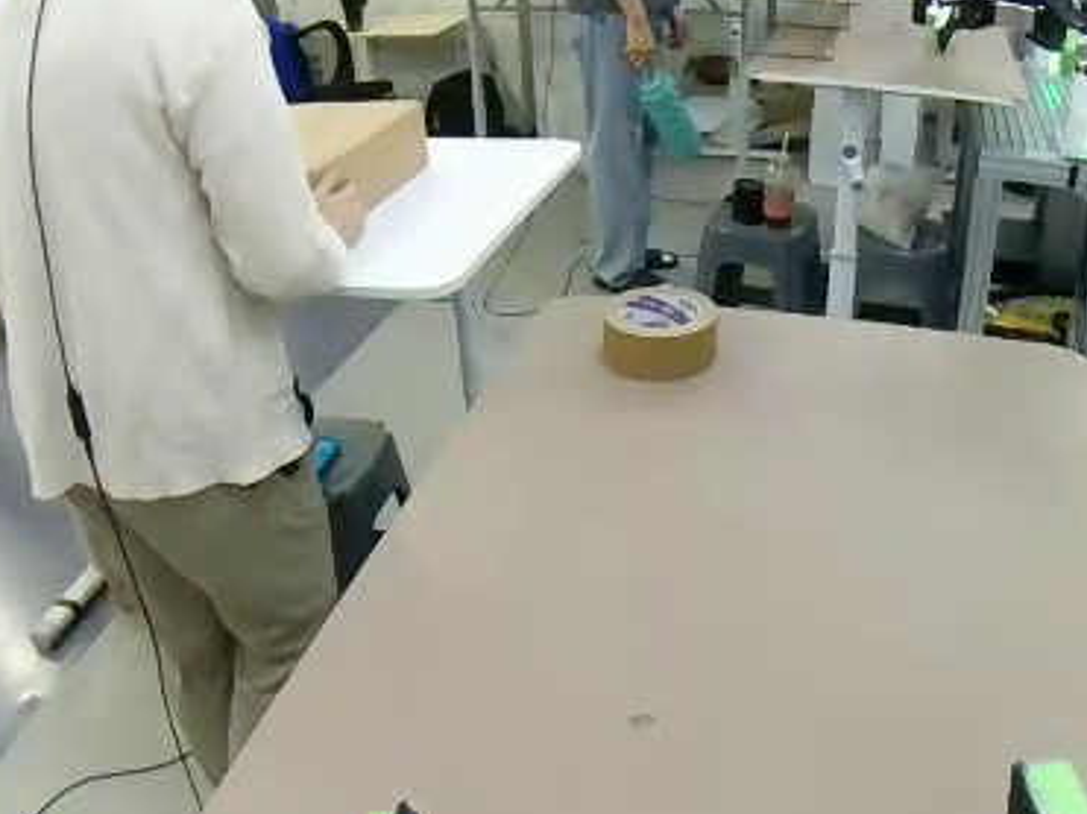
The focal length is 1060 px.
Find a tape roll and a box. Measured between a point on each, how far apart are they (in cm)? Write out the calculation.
Tape roll: at (663, 329), depth ≈ 98.1 cm
Box: at (370, 144), depth ≈ 137.1 cm
Offset in the image plane ≈ 50.0 cm
Depth offset = 137.1 - 98.1 = 39.0 cm
Straight-line distance = sqrt(offset in the image plane^2 + depth offset^2) = sqrt(50.0^2 + 39.0^2) = 63.4 cm
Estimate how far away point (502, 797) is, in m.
0.610
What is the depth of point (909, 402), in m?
0.959
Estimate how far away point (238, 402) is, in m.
1.031
